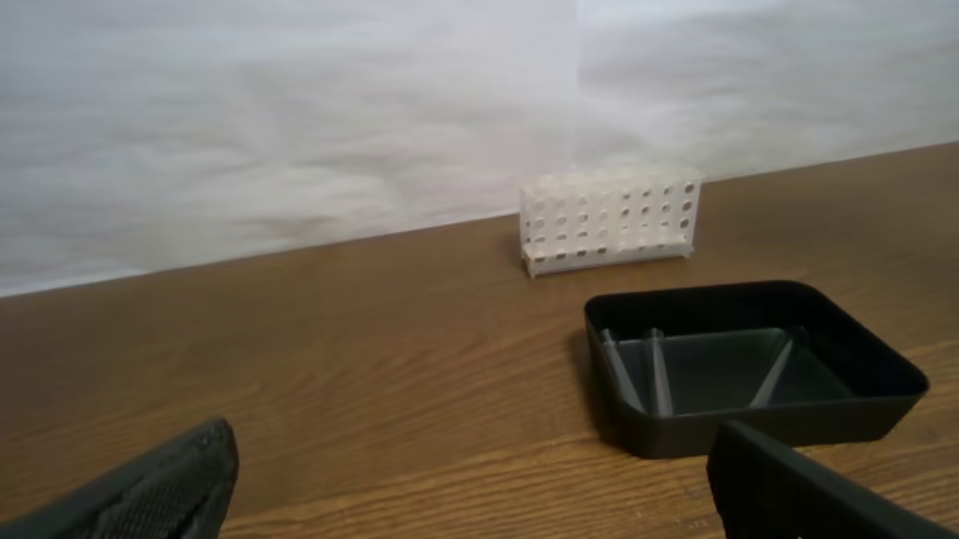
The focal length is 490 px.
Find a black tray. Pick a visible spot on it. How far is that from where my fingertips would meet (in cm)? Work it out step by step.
Where the fingertips would meet: pixel (471, 450), depth ≈ 9.7 cm
Black tray: pixel (760, 358), depth ≈ 37.6 cm
Forward = object depth - fingertip depth = 37.6 - 9.7 = 27.9 cm
Right of the fingertips ≈ 22.6 cm
Down from the fingertips ≈ 3.3 cm
Distance = sqrt(forward^2 + right^2 + down^2) = sqrt(27.9^2 + 22.6^2 + 3.3^2) = 36.1 cm
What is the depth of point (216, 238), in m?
0.59
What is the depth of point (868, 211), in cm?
59.4
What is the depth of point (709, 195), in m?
0.67
